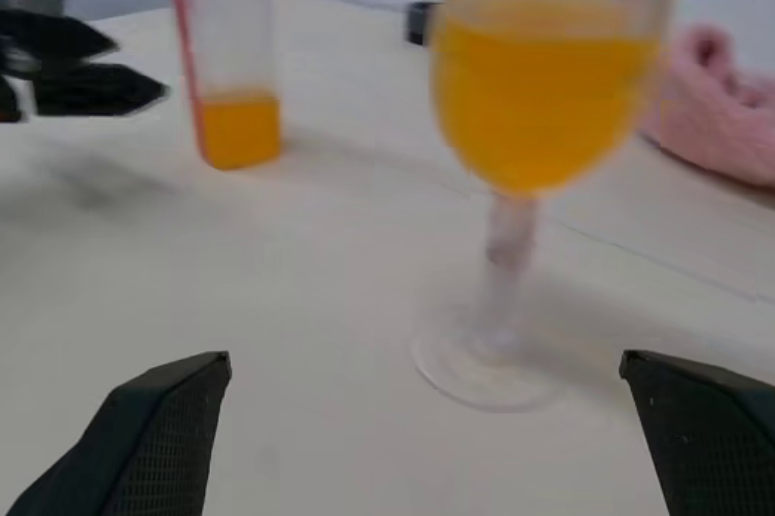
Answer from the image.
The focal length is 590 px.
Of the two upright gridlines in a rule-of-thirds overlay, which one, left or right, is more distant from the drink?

right

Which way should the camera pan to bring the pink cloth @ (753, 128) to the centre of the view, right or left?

right

